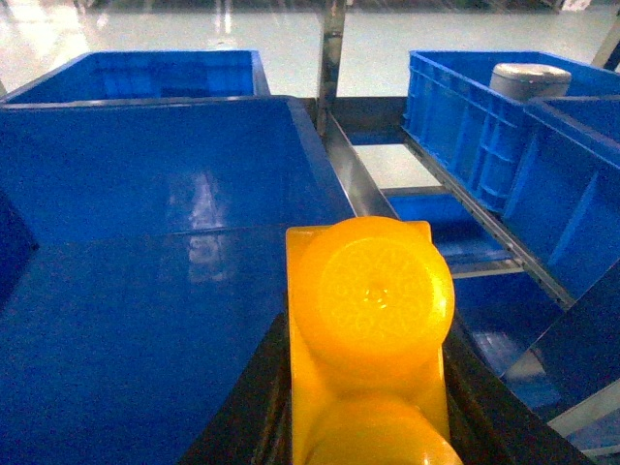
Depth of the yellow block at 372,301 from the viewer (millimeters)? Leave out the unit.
67

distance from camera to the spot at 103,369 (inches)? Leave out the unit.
13.9

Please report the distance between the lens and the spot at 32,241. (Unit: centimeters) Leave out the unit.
46.4

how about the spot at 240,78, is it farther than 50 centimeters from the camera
Yes

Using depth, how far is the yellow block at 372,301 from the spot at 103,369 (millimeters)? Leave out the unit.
367

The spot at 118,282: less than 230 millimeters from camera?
No

